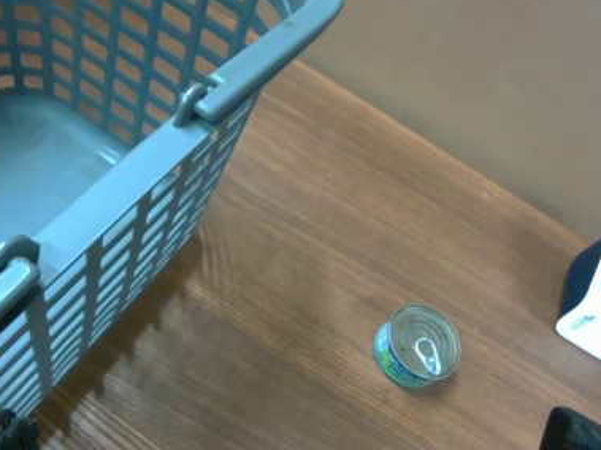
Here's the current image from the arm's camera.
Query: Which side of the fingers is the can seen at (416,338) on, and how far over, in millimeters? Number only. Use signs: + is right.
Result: 124
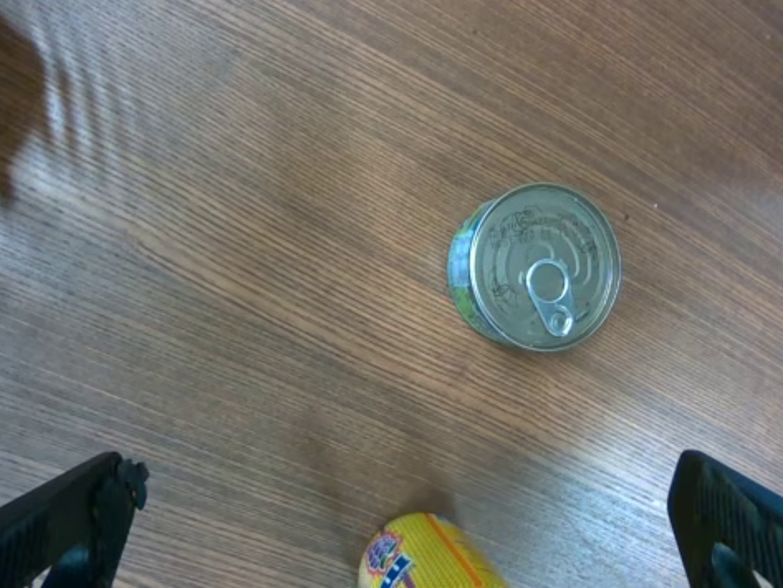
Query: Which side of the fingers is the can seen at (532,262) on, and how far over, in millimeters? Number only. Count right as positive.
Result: 59
